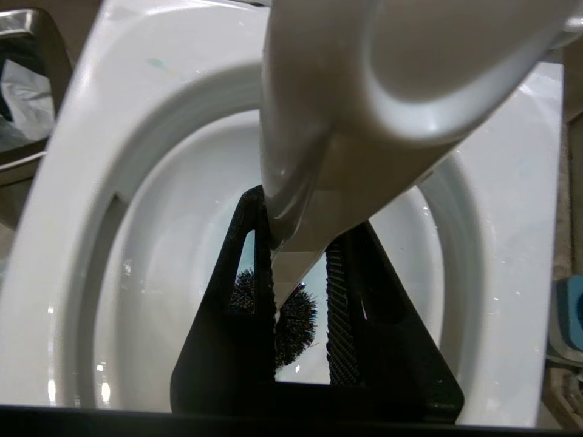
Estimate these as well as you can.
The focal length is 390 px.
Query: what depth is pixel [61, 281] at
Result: 23.5 centimetres.
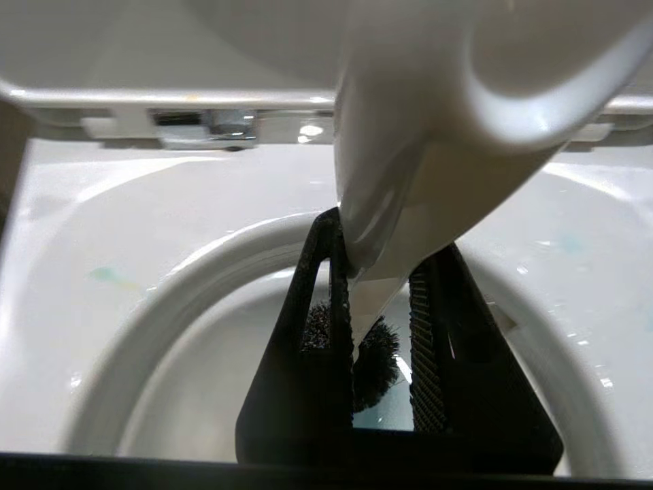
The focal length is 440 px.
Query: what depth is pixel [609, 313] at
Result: 23.8 centimetres.
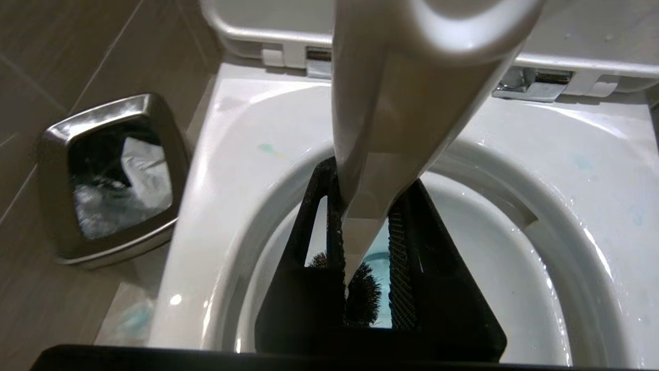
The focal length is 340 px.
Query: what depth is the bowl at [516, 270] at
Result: 30.5 centimetres.
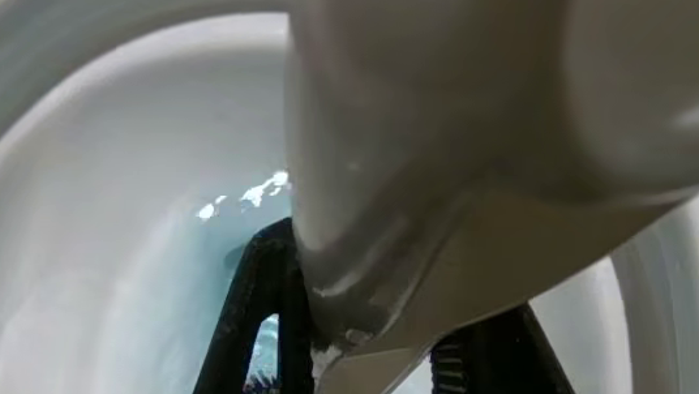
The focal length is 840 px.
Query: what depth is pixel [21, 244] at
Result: 35.3 centimetres.
